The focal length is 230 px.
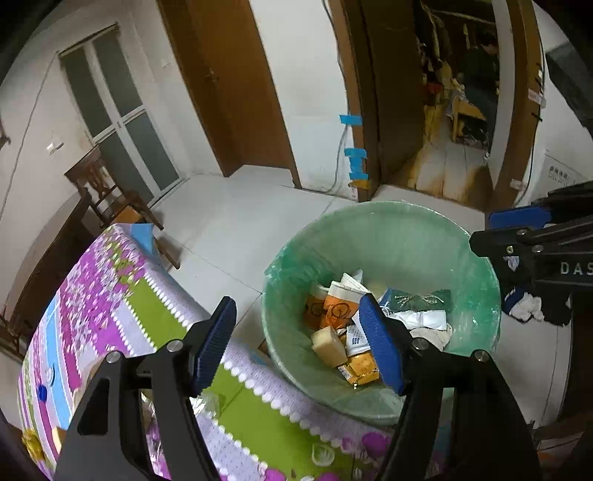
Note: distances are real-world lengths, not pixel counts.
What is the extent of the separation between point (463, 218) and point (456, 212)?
0.219 feet

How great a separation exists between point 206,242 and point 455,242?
1.46 meters

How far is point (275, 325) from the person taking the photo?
205 mm

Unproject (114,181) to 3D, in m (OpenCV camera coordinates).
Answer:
(-1.665, -0.574, 1.501)

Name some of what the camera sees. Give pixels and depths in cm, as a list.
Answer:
- sponge [328, 346]: 25.0 cm
- green bin [389, 229]: 28.6 cm

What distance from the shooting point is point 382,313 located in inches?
3.75

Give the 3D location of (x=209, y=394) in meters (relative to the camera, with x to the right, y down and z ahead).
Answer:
(-0.073, 0.124, 0.147)

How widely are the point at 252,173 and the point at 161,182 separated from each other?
3.524ft

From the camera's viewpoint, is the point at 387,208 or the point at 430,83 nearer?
the point at 387,208

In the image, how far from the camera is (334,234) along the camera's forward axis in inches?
11.39

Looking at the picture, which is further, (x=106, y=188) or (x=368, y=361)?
(x=106, y=188)

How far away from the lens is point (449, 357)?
0.205 ft

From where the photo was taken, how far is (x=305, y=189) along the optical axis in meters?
1.59

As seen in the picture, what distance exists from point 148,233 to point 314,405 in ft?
1.90

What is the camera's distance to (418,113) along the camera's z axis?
1478mm

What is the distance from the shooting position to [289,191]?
1616 mm

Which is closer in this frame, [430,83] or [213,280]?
[213,280]

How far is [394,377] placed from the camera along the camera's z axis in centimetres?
6.6
